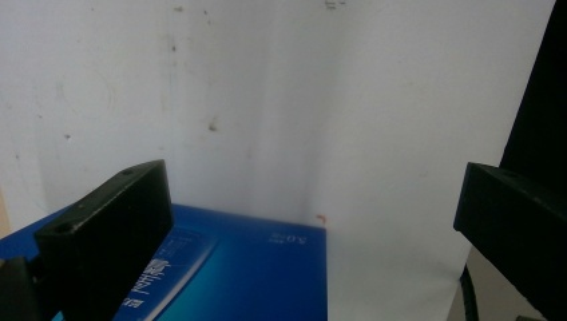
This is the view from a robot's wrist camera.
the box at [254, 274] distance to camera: 215 millimeters
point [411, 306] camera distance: 305 millimeters
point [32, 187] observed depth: 317 millimeters
